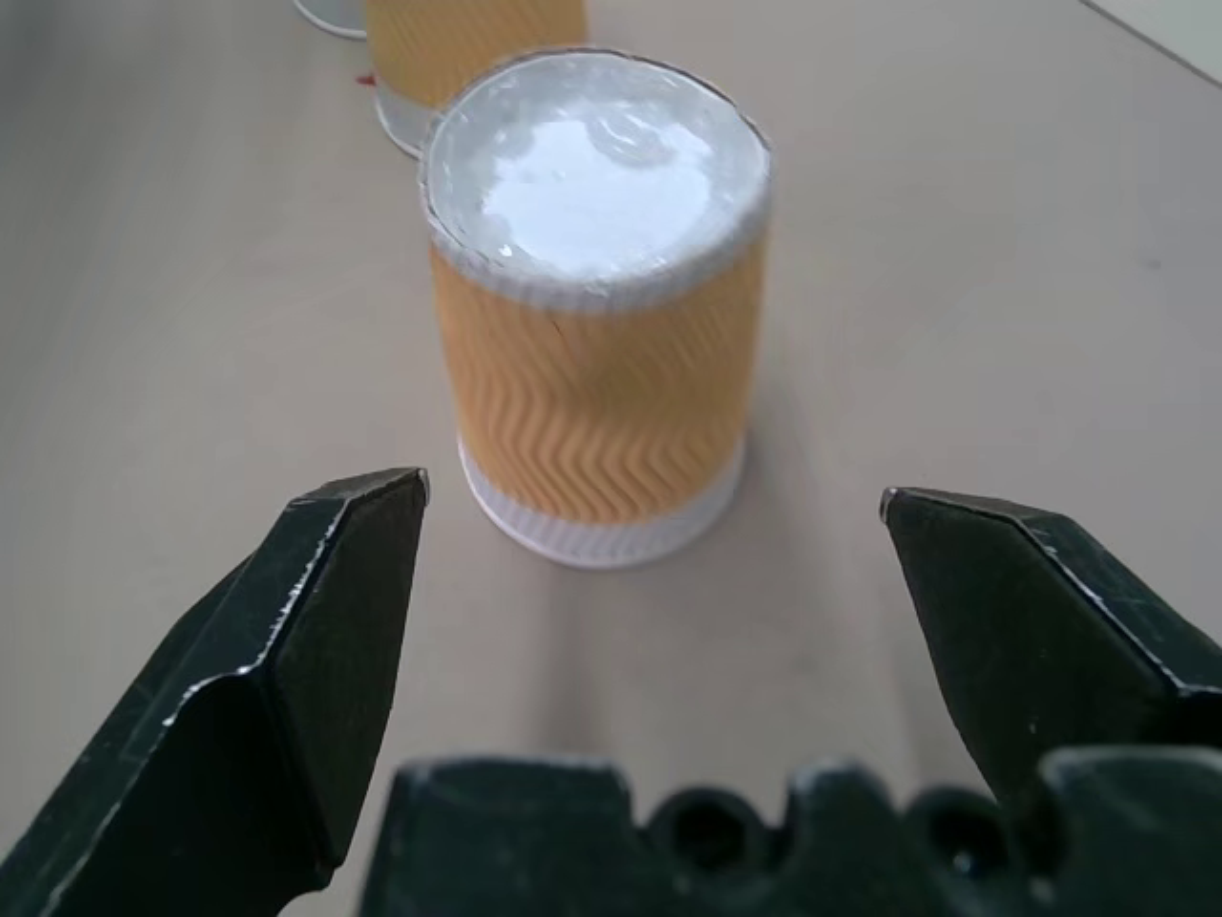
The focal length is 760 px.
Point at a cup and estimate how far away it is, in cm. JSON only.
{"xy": [596, 186], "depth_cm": 12.0}
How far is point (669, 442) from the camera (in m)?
0.139
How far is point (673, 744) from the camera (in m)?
0.153
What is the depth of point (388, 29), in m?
0.198
